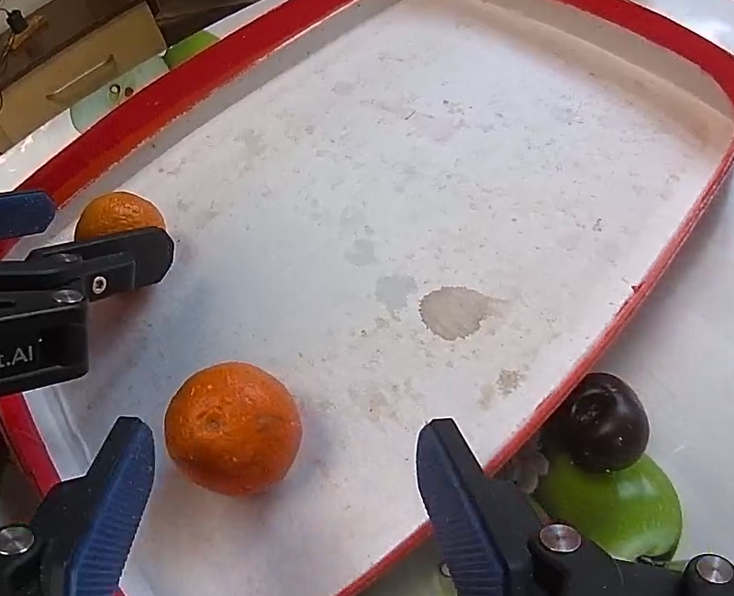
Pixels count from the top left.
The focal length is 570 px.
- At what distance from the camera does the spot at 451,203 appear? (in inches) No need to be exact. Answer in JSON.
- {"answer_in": 8}
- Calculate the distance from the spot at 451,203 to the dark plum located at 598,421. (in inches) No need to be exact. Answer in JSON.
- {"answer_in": 4}
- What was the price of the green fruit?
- The photo cannot show its price.
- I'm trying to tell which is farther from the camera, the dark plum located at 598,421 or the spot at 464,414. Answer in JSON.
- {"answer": "spot at 464,414"}
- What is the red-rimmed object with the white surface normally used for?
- Carrying or holding items
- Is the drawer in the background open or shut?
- Shut
